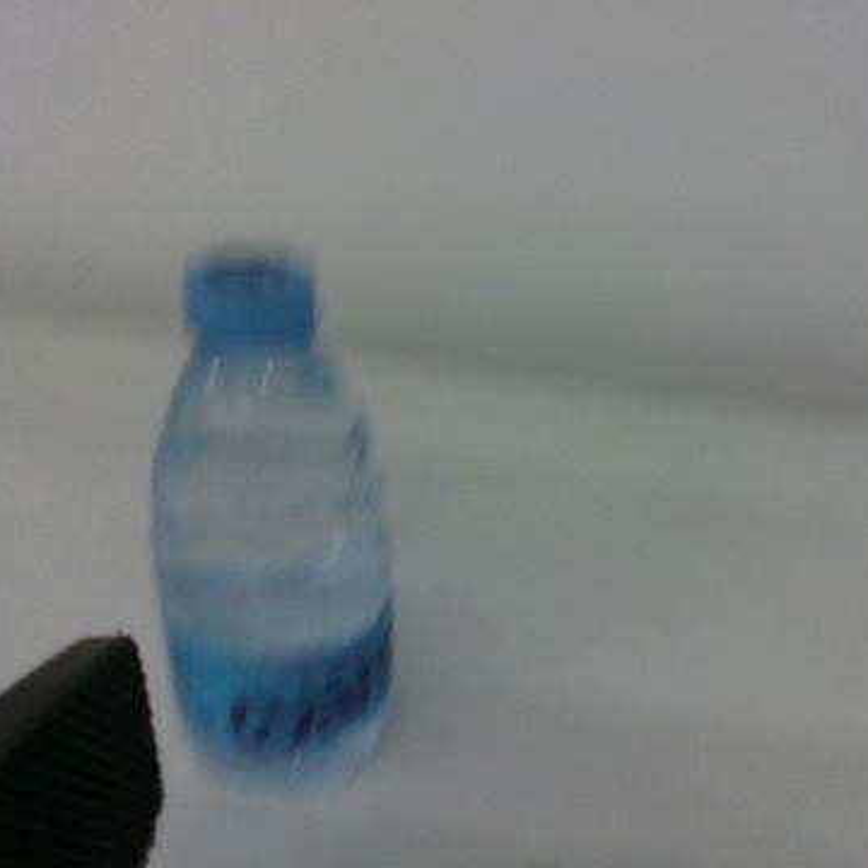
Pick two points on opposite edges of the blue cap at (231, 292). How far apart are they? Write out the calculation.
Actual span ≈ 2.9 cm
Endpoints: (184, 292), (312, 292)
Span in pixels = 312 − 184 = 128 px
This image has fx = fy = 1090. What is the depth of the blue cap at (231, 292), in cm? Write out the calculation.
Depth = focal length × actual span / span in pixels = 1090 × 2.9 / 128 = 24.7 cm
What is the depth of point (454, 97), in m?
0.564
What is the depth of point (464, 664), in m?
0.377
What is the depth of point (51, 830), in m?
0.103
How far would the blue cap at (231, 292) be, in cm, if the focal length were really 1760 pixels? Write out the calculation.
Depth = focal length × actual span / span in pixels = 1760 × 2.9 / 128 = 39.9 cm
